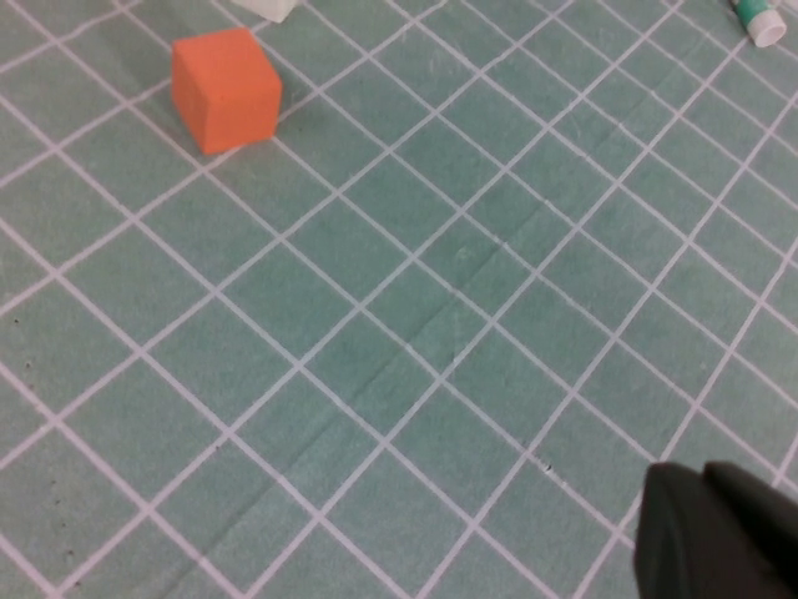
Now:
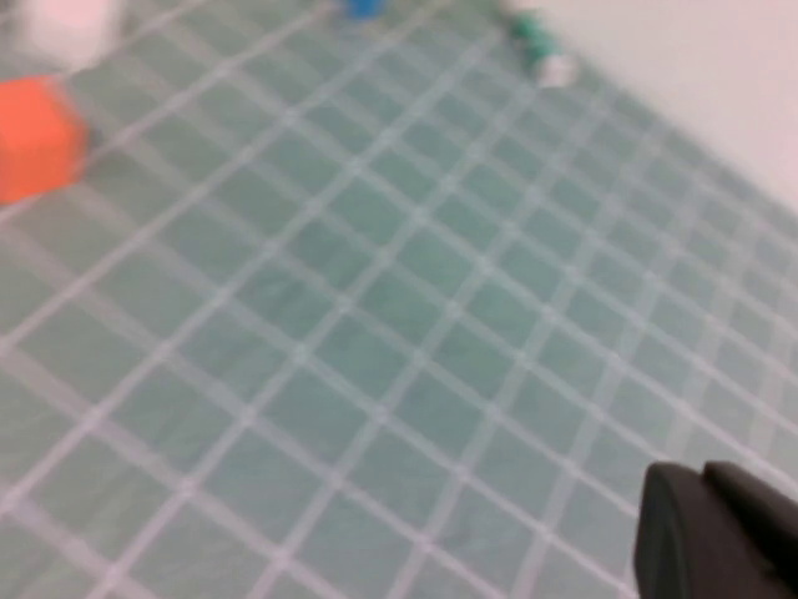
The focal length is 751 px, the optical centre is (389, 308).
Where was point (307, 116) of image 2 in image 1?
[498, 75]
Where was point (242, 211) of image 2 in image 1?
[433, 172]
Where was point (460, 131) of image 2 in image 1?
[657, 95]
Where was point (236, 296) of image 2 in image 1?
[426, 258]
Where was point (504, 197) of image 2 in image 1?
[703, 168]
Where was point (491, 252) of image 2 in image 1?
[689, 227]
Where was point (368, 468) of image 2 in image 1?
[557, 446]
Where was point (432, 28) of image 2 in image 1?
out of view
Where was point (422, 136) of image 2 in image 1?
[616, 99]
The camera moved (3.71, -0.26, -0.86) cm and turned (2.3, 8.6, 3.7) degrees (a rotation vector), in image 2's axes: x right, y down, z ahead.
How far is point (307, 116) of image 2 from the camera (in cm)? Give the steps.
In image 1: (498, 75)
Lens distortion: small
Corrected for the turn = (498, 75) rotated by (-2.3, -8.6, -3.7) degrees = (370, 107)
Parallax in x = 370 − 307 = 63 px
Pixels from centre = 370 − 389 = -19 px
Depth = (focal length × move right − pixels from centre × move ahead) / parallax = (751 × 3.71 − (-19) × (-0.86)) / 63 = (2786.21 − 16.34) / 63 = 2769.87 / 63 = 44.0 cm
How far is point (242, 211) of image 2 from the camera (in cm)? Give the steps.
In image 1: (433, 172)
Lens distortion: small
Corrected for the turn = (433, 172) rotated by (-2.3, -8.6, -3.7) degrees = (312, 204)
Parallax in x = 312 − 242 = 70 px
Pixels from centre = 312 − 389 = -77 px
Depth = (focal length × move right − pixels from centre × move ahead) / parallax = (751 × 3.71 − (-77) × (-0.86)) / 70 = (2786.21 − 66.22) / 70 = 2719.99 / 70 = 38.9 cm
